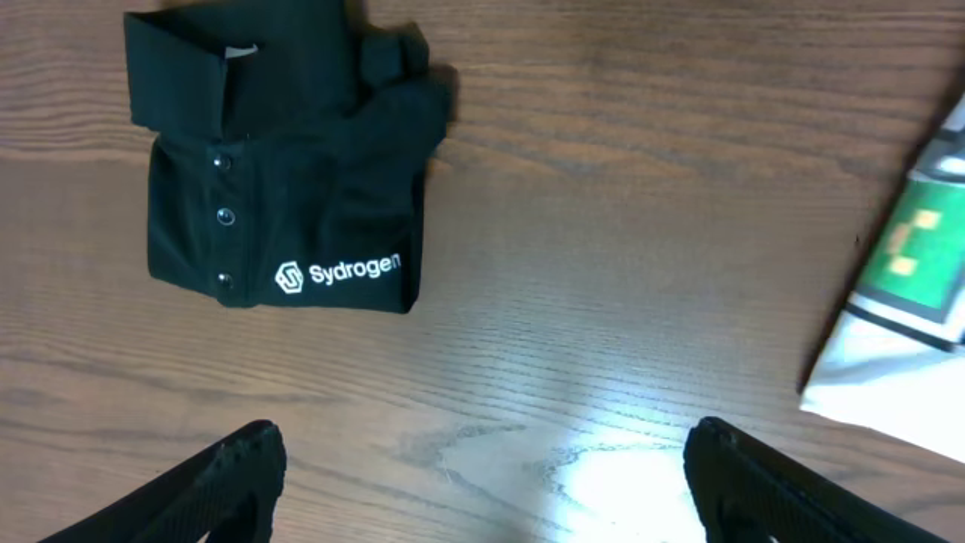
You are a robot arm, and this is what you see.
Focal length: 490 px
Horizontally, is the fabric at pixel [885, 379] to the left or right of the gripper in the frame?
Right
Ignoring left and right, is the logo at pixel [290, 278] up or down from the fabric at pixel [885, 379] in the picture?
Up
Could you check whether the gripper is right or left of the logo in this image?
Right
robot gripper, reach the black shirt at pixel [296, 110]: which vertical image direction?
Up
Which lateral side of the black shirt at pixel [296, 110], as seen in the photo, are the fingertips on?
Right
